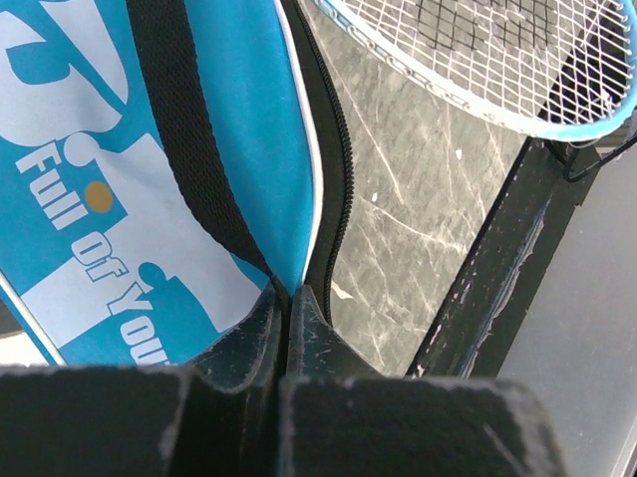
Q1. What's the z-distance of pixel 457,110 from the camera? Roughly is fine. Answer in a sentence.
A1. The z-distance from the camera to pixel 457,110 is 0.41 m.

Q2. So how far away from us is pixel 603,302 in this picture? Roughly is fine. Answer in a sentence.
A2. Measured from the camera, pixel 603,302 is 0.58 m away.

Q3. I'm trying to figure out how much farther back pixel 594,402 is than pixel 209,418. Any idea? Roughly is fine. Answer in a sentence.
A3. Relative to the camera, pixel 594,402 is deeper than pixel 209,418 by 0.57 m.

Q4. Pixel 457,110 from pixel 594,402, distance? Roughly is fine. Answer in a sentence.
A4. The distance separating pixel 457,110 and pixel 594,402 is roughly 0.49 m.

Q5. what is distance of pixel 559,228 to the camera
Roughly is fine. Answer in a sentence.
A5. Pixel 559,228 is at a depth of 0.51 m.

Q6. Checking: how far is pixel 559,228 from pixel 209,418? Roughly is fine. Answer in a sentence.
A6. A string stretched from pixel 559,228 to pixel 209,418 would measure 0.55 m.

